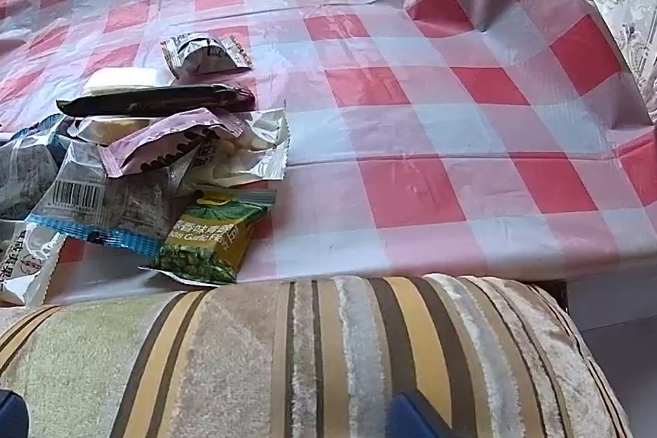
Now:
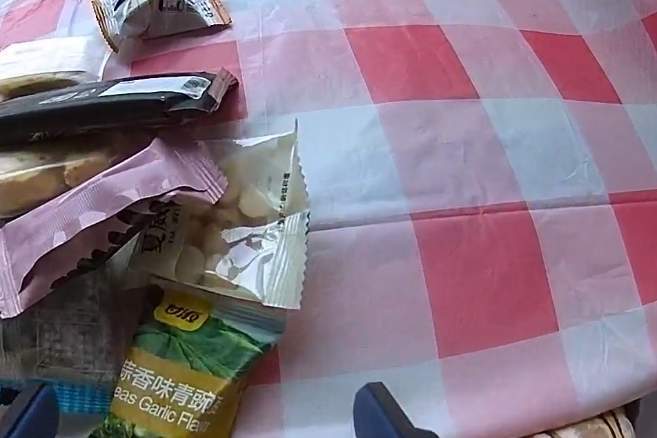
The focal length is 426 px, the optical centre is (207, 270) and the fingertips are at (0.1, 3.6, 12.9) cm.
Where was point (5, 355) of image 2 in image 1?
[101, 207]
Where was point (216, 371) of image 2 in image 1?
[233, 217]
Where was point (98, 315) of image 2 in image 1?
[162, 198]
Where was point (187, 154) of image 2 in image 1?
[223, 115]
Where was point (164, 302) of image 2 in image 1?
[203, 196]
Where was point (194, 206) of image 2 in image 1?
[225, 143]
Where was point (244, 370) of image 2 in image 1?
[251, 219]
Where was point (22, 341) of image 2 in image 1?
[115, 199]
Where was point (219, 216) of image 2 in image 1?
[238, 152]
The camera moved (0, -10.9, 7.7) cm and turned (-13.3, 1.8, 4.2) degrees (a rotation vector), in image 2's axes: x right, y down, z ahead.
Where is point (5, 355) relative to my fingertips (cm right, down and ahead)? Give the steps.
In image 1: (101, 207)
Lens distortion: noticeable, but triangulation still works here
With the camera's turn undone = (101, 207) rotated by (13.3, -1.8, -4.2) degrees = (71, 109)
Disparity in y = 109 − 355 = -246 px
Pixels from centre = 109 − 270 = -161 px
Depth = (focal length × move down − pixels from centre × move ahead) / disparity = (426 × (-10.9) − (-161) × 7.7) / (-246) = (-4643.4 − (-1239.7)) / (-246) = -3403.7 / (-246) = 13.8 cm
Right of the camera ≈ -7.3 cm
Down from the camera ≈ 3.0 cm
Offset = (right, down, depth) − fingertips = (-7.3, 3.0, 13.8) − (0.1, 3.6, 12.9) = (-7.4, -0.6, 0.9) cm
Between the fingers? no
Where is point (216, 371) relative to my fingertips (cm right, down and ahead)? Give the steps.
In image 1: (233, 217)
Lens distortion: small
With the camera's turn undone = (233, 217) rotated by (13.3, -1.8, -4.2) degrees = (213, 110)
Disparity in y = 110 − 371 = -261 px
Pixels from centre = 110 − 270 = -160 px
Depth = (focal length × move down − pixels from centre × move ahead) / disparity = (426 × (-10.9) − (-160) × 7.7) / (-261) = (-4643.4 − (-1232)) / (-261) = -3411.4 / (-261) = 13.1 cm
Right of the camera = (x − centre x) × depth / focal length = (216 − 207) × 13.1 / 426 = 0.3 cm
Down from the camera = (y − centre y) × depth / focal length = (371 − 270) × 13.1 / 426 = 3.1 cm
Offset = (right, down, depth) − fingertips = (0.3, 3.1, 13.1) − (0.1, 3.6, 12.9) = (0.2, -0.5, 0.2) cm
Between the fingers? yes
